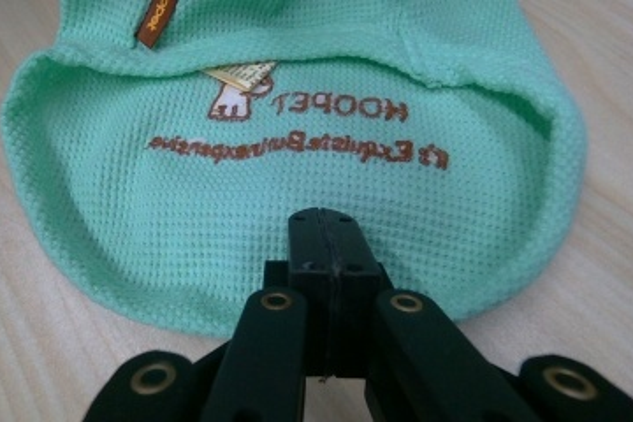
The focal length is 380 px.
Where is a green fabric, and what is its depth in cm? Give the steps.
Position in the image: (159, 213)
Endpoints: (11, 167), (582, 167)
Size in the image = 582 − 11 = 571 px
Actual size ≈ 15.4 cm
Depth = focal length × actual size / size in the image = 380 × 15.4 / 571 = 10.2 cm
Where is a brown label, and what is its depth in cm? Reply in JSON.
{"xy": [148, 27], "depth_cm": 12.6}
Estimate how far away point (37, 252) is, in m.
0.127
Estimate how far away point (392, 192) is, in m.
0.097
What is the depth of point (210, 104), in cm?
12.1
